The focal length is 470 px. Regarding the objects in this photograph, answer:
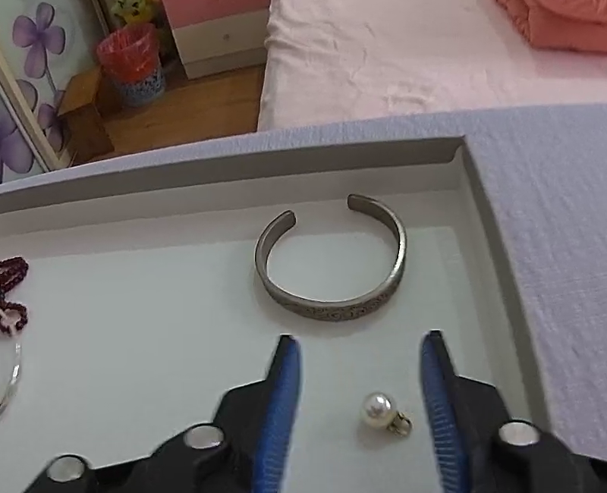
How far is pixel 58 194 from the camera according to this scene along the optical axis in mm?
247

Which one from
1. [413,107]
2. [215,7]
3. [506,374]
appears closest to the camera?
[506,374]

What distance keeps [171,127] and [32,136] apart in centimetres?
53.1

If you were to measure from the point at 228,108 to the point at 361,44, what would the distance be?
808mm

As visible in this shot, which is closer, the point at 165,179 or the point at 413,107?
the point at 165,179

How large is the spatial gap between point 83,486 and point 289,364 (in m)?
0.057

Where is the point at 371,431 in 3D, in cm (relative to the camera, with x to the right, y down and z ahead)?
(2.3, 6.8, 16.0)

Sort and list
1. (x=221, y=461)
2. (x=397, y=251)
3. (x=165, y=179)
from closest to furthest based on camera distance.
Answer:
(x=221, y=461) < (x=397, y=251) < (x=165, y=179)

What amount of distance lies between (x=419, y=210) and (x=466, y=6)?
106.8cm

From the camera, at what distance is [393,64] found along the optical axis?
2.890ft

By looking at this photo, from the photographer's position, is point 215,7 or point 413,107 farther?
point 215,7

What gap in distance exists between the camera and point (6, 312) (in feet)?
0.724

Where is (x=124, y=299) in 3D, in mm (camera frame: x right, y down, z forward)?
(-89, 27, 219)

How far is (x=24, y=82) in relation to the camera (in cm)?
136.1

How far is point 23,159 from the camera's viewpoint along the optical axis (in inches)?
55.02

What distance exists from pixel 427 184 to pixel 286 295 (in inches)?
3.43

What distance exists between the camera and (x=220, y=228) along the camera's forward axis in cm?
23.6

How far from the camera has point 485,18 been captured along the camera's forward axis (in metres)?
0.978

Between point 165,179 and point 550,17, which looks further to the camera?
point 550,17

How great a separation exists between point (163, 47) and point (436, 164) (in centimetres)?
194.9

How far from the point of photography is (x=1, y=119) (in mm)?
1268

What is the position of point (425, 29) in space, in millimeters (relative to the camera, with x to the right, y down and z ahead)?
(271, -503, 971)

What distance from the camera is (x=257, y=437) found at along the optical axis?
8.5 centimetres
